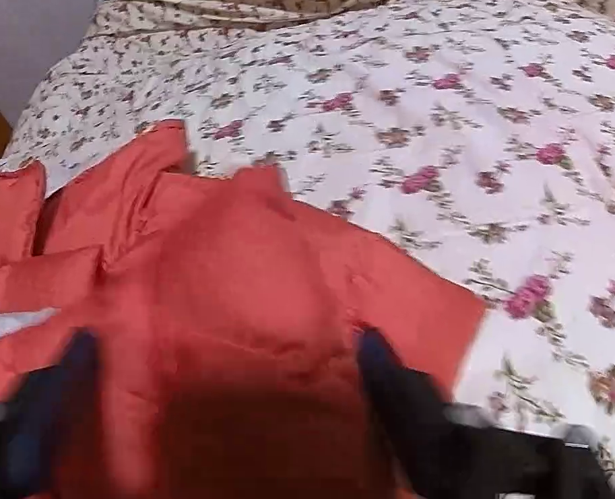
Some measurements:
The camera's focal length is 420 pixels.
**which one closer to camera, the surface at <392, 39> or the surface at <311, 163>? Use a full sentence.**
Looking at the surface at <392, 39> and the surface at <311, 163>, what sits nearer the lens is the surface at <311, 163>.

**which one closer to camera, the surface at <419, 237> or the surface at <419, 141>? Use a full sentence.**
Looking at the surface at <419, 237> and the surface at <419, 141>, what sits nearer the lens is the surface at <419, 237>.

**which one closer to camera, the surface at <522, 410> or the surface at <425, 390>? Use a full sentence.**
Looking at the surface at <522, 410> and the surface at <425, 390>, what sits nearer the lens is the surface at <425, 390>.

